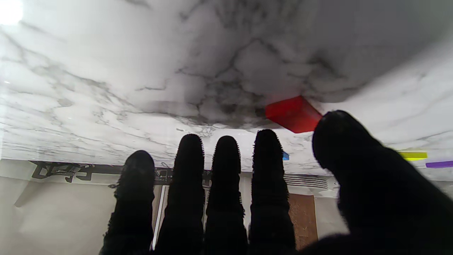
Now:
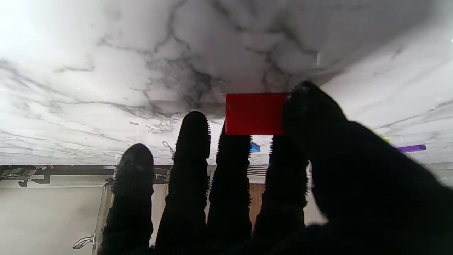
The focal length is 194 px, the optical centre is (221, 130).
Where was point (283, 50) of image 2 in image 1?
[318, 75]
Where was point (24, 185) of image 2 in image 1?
[70, 181]
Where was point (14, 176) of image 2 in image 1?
[62, 172]
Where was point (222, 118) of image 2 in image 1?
[257, 127]
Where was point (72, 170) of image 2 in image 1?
[109, 170]
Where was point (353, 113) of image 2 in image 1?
[384, 125]
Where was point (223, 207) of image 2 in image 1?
moved
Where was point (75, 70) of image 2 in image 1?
[151, 89]
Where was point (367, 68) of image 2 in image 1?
[395, 88]
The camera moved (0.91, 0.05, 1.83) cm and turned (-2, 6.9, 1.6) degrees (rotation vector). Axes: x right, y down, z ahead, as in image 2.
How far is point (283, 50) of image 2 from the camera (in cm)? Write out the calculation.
Same point in image 1: (318, 75)
Lens distortion: small
Corrected for the turn = (318, 75) rotated by (2, -6.9, -1.6) degrees = (290, 68)
Parallax in y = 68 − 50 = 18 px
Pixels from centre = 68 − 130 = -62 px
Depth = (focal length × move down − pixels from centre × move ahead) / parallax = (194 × 0.05 − (-62) × 1.83) / 18 = (9.7 − (-113.46)) / 18 = 123.16 / 18 = 6.8 cm
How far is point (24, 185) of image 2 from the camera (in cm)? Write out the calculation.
Same point in image 1: (70, 181)
Lens distortion: small
Corrected for the turn = (70, 181) rotated by (2, -6.9, -1.6) degrees = (32, 184)
Parallax in x = 32 − 24 = 8 px, too small to triangulate
Depth by eye ≈ 54.6 cm
